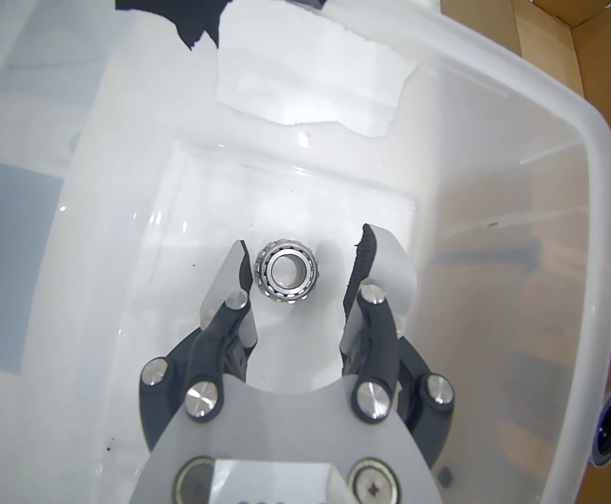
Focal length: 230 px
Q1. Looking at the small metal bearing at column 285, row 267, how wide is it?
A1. Approx. 3.8 cm

